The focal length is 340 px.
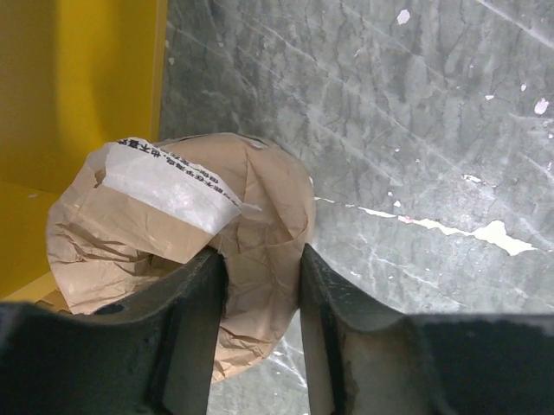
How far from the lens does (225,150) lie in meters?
0.126

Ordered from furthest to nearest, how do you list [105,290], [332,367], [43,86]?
[43,86] → [105,290] → [332,367]

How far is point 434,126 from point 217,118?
0.455 feet

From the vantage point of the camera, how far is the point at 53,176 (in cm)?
24.9

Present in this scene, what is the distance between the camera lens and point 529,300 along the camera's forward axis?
22.8cm

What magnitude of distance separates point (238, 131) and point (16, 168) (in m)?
0.172

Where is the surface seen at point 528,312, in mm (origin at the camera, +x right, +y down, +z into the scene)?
(174, 71, 231)

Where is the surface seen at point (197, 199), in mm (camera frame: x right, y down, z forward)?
(-27, -4, 117)

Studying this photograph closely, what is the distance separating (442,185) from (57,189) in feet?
0.891

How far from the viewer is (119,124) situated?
23.3 centimetres

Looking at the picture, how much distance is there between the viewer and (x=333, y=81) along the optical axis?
0.209m

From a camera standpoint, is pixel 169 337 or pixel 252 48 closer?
pixel 169 337

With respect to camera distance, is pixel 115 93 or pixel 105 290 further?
pixel 115 93

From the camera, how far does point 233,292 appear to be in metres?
0.131

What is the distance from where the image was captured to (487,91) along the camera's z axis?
0.643 feet

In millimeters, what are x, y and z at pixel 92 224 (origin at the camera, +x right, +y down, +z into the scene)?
(-65, 5, 120)

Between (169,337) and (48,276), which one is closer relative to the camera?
(169,337)

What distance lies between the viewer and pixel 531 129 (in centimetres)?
19.8

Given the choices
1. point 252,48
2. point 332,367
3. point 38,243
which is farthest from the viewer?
point 252,48

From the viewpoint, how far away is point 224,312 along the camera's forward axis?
0.134m

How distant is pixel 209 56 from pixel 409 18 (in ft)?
0.401

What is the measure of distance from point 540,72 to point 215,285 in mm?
211
